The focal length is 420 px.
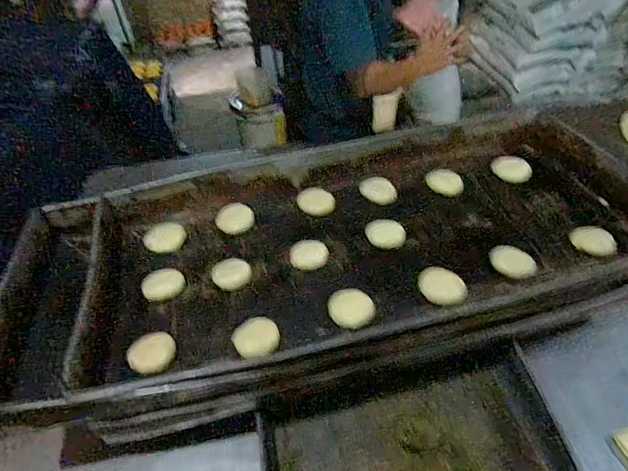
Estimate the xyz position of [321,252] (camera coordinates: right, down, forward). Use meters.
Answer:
(0.011, 0.026, 0.626)

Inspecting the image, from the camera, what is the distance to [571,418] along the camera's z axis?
55.3cm

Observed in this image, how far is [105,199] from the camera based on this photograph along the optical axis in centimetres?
67.4

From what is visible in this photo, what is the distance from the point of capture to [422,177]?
74.4 centimetres

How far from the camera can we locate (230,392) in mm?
577

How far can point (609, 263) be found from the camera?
0.601 metres

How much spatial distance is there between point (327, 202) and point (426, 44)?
69.7 cm

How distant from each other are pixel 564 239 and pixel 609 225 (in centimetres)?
6.9

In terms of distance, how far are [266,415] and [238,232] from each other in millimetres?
286

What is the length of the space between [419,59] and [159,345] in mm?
1024

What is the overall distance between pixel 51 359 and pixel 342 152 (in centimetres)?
55.4

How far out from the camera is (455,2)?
2015 millimetres

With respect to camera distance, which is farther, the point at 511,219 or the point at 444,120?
the point at 444,120

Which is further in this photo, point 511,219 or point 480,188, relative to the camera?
point 480,188

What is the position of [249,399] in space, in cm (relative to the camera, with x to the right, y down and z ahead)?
(-9.0, 22.8, 57.7)

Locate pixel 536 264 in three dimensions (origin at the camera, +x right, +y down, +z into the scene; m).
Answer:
(0.314, 0.041, 0.588)

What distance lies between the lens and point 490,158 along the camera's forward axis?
2.555 feet

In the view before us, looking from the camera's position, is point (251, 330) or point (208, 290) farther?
point (208, 290)

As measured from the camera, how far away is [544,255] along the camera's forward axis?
61.0 cm

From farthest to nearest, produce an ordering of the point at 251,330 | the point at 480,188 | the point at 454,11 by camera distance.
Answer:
the point at 454,11, the point at 480,188, the point at 251,330

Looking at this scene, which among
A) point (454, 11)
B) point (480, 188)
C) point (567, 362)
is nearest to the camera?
point (567, 362)

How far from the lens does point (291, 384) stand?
0.599 metres

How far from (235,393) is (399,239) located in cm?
32.8
